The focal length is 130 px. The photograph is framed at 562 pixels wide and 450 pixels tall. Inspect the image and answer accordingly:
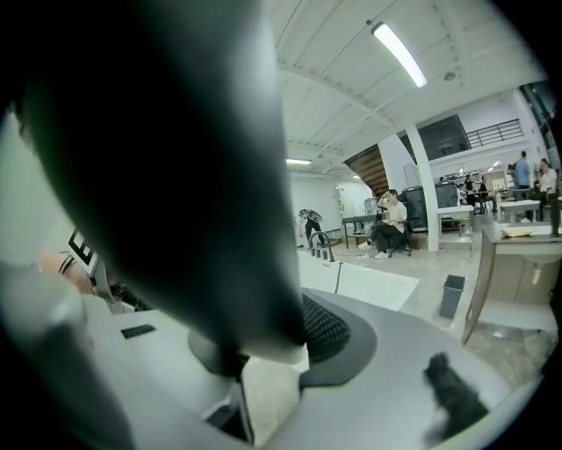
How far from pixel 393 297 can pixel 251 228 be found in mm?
989

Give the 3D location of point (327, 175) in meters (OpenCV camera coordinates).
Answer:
(1.784, -2.019, 5.113)

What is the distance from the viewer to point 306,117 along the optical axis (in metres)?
2.19

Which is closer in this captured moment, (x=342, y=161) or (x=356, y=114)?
(x=356, y=114)

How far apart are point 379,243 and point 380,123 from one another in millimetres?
2787

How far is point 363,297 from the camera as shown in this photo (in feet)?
2.70

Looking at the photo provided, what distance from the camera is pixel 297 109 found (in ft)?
6.41

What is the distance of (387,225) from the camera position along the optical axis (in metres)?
2.22

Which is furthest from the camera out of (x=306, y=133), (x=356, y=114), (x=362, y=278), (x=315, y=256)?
(x=306, y=133)

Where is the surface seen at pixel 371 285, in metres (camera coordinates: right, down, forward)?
(0.610, 0.418, 0.773)

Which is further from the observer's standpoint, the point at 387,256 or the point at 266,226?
the point at 387,256

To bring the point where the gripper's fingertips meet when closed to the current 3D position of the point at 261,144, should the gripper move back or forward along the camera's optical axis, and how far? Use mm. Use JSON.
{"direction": "back", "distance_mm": 36}

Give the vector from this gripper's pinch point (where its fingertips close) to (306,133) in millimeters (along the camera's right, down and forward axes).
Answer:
(553, -2190, 2618)

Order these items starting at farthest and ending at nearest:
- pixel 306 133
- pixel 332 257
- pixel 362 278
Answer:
1. pixel 306 133
2. pixel 332 257
3. pixel 362 278

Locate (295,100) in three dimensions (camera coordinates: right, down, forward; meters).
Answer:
(0.201, -2.079, 1.744)

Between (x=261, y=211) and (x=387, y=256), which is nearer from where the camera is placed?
(x=261, y=211)

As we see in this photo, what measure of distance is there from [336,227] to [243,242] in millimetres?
5920

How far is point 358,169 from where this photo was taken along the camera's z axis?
13.699ft

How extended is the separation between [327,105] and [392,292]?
2.89m

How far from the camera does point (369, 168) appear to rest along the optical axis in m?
3.94

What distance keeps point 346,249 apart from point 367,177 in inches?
117.90

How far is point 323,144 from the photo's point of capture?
3293 millimetres

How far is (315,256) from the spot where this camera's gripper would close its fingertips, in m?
1.35

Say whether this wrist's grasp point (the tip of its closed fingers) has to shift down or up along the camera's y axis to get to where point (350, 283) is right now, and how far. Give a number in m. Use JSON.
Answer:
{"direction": "down", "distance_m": 0.411}

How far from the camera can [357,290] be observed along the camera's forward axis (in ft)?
2.88

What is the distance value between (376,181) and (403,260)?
3.62 m

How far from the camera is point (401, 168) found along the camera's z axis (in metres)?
3.13
